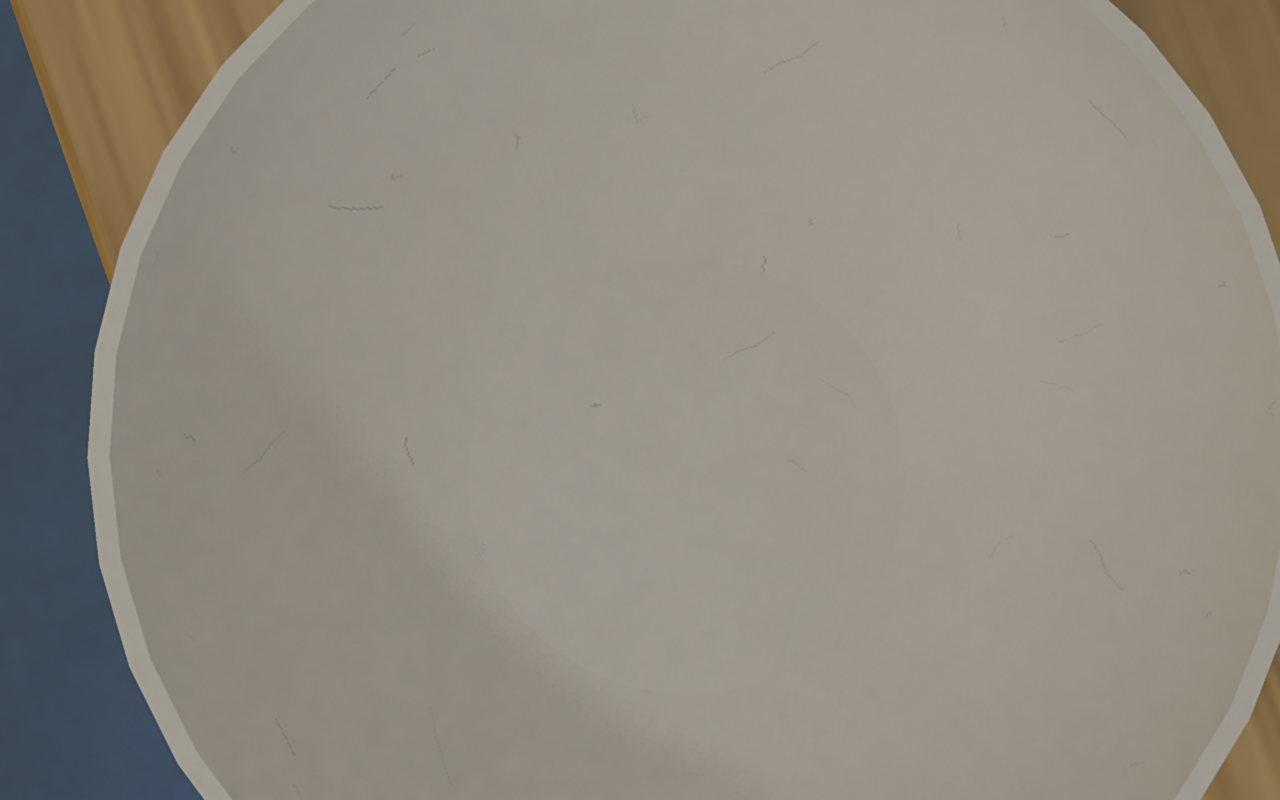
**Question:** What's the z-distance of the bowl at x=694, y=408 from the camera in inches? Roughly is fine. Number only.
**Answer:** 20

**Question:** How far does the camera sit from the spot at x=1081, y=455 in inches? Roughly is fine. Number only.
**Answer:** 19

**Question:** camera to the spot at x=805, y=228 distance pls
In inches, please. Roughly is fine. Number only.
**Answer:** 20

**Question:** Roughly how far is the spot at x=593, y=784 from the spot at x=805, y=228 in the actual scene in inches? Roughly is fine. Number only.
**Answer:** 4

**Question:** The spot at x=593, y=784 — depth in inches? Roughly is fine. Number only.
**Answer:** 19

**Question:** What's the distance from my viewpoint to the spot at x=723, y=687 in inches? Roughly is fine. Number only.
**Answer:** 19

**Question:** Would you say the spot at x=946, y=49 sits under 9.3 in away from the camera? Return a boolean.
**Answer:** false

